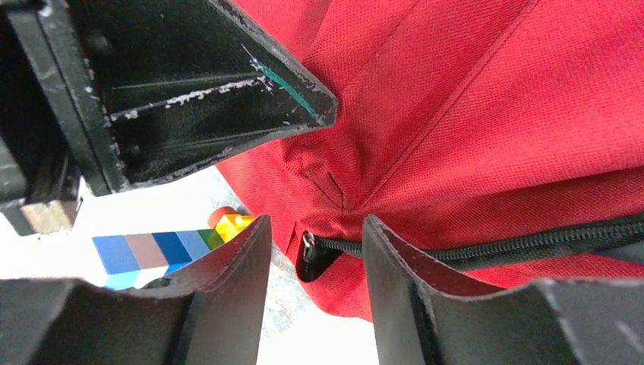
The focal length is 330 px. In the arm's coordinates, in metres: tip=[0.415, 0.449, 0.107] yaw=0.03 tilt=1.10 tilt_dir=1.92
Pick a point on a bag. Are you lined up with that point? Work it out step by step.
Bag: pixel (481, 146)
Spot straight below the gripper: (330, 220)
Error right in the picture ≈ 0.070 m
Error up in the picture ≈ 0.027 m
Picture right, in the arm's axes = (cos(yaw), sin(yaw)) = (cos(0.03), sin(0.03)) = (1.000, 0.030)
Picture up, in the arm's axes = (-sin(yaw), cos(yaw)) = (-0.030, 1.000)
Move = error right · picture right + error up · picture up = 0.070 · (1.000, 0.030) + 0.027 · (-0.030, 1.000) = (0.069, 0.029) m
Goal = tip + move = (0.415, 0.449) + (0.069, 0.029) = (0.484, 0.478) m
Distance to move = √(0.069² + 0.029²) = 0.075 m
Lined up (within 0.02 m)? 0.075 ≥ 0.02, so no
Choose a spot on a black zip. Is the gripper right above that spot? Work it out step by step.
Black zip: pixel (595, 237)
Spot straight below the gripper: (330, 220)
Error right in the picture ≈ 0.103 m
Error up in the picture ≈ -0.006 m
Picture right, in the arm's axes = (cos(yaw), sin(yaw)) = (cos(0.03), sin(0.03)) = (1.000, 0.030)
Picture up, in the arm's axes = (-sin(yaw), cos(yaw)) = (-0.030, 1.000)
Move = error right · picture right + error up · picture up = 0.103 · (1.000, 0.030) + (-0.006) · (-0.030, 1.000) = (0.103, -0.003) m
Goal = tip + move = (0.415, 0.449) + (0.103, -0.003) = (0.518, 0.446) m
Distance to move = √(0.103² + (-0.003)²) = 0.103 m
Lined up (within 0.02 m)? 0.103 ≥ 0.02, so no
